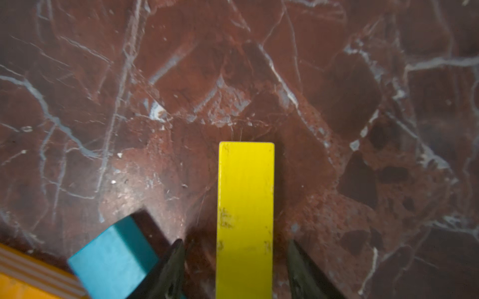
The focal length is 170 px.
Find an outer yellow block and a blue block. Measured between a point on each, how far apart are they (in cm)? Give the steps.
Outer yellow block: at (247, 159), depth ≈ 8.7 cm
Blue block: at (115, 261), depth ≈ 8.4 cm
Gap across the image ≈ 8.1 cm
Depth gap = 8.7 - 8.4 = 0.3 cm
Distance = sqrt(gap across the image^2 + depth gap^2) = sqrt(8.1^2 + 0.3^2) = 8.1 cm
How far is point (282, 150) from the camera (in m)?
0.101
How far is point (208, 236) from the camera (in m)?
0.100
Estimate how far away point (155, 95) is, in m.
0.103
